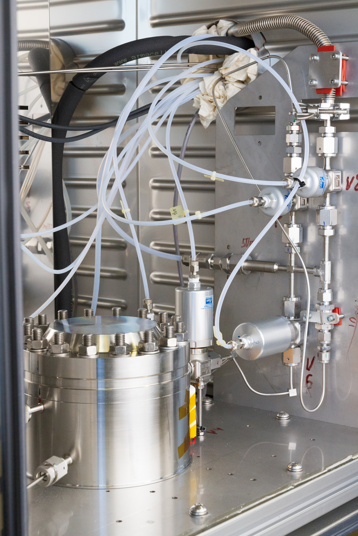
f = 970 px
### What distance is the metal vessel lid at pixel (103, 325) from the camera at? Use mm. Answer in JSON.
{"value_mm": 891}

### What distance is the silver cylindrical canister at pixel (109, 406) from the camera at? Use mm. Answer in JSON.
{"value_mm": 838}

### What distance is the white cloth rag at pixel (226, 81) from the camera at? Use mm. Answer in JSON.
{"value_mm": 1046}

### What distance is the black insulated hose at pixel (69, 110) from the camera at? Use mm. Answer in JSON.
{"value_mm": 1154}

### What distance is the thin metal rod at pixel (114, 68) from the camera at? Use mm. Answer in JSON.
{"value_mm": 1054}

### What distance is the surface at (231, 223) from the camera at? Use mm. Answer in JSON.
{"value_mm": 1068}

